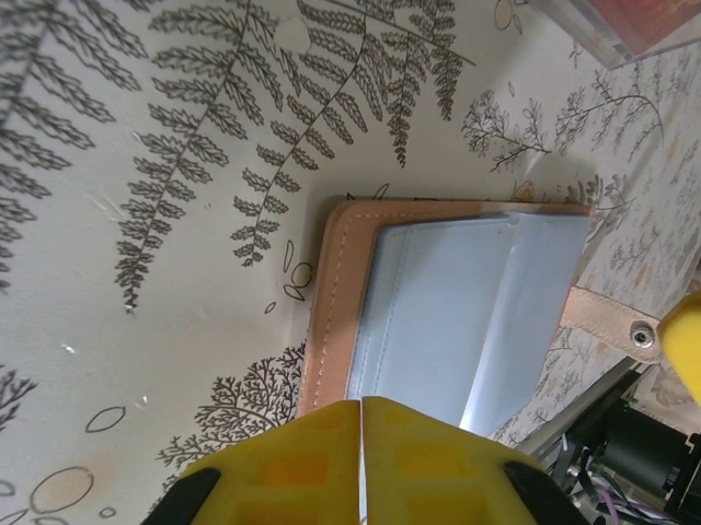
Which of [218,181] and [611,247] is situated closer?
[218,181]

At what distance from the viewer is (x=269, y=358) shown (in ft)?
0.32

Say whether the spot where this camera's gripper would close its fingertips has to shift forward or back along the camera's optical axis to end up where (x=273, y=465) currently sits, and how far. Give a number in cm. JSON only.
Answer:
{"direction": "back", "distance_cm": 2.4}

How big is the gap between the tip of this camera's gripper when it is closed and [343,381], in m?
0.01

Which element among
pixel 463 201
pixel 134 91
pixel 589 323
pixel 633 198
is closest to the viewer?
pixel 134 91

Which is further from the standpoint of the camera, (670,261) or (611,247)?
(670,261)

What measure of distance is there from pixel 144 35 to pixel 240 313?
0.05 metres

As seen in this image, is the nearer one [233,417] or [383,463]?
[383,463]

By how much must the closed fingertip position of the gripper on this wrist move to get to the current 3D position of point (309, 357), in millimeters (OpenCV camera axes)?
(-12, -13, 5)

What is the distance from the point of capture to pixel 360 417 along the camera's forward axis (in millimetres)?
81

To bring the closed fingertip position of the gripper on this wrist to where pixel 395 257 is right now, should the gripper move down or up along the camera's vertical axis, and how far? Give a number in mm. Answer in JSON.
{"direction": "up", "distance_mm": 36}

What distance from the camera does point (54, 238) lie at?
6.0 centimetres

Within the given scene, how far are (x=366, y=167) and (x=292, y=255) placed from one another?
2.6 cm

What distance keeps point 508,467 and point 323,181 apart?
2.45 inches

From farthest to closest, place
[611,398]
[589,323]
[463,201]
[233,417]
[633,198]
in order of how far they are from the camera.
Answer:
[611,398] > [633,198] > [589,323] > [463,201] > [233,417]

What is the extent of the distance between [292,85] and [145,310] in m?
0.05

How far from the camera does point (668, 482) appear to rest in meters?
0.36

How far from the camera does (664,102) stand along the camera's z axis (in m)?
0.23

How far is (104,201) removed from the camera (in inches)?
2.50

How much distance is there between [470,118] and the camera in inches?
4.64

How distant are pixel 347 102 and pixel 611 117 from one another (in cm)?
15.6

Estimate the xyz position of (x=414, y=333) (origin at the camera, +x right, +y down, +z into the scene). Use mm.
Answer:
(17, 19, 117)

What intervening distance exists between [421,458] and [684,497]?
42.0 centimetres

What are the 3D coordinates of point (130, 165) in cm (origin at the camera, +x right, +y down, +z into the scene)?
(-3.4, -1.5, 6.4)

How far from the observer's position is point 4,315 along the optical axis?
0.06 m

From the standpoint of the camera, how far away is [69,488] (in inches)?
2.93

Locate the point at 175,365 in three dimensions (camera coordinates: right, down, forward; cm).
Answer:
(-3.4, 2.0, 8.1)
